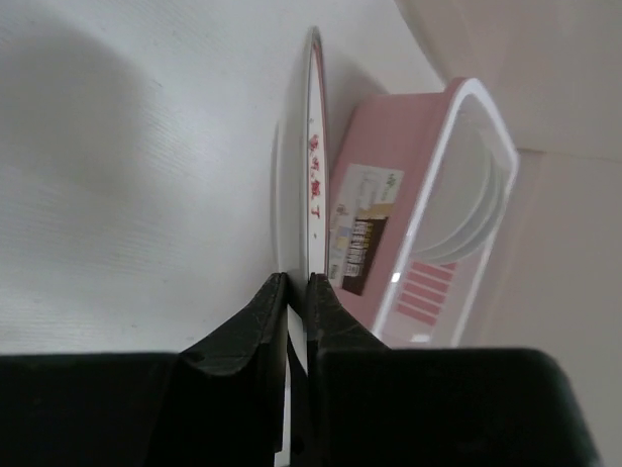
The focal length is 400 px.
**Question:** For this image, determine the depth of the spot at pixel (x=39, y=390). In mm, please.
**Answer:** 32 millimetres

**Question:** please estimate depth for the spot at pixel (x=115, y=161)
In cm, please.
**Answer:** 31.4 centimetres

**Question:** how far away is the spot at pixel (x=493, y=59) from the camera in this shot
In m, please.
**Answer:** 0.594 metres

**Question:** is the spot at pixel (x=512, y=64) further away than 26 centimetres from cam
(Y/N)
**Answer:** Y

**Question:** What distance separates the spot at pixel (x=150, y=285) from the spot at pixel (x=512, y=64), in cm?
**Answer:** 58.6 centimetres

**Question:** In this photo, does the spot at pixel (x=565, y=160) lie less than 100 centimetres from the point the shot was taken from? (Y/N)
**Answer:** Y

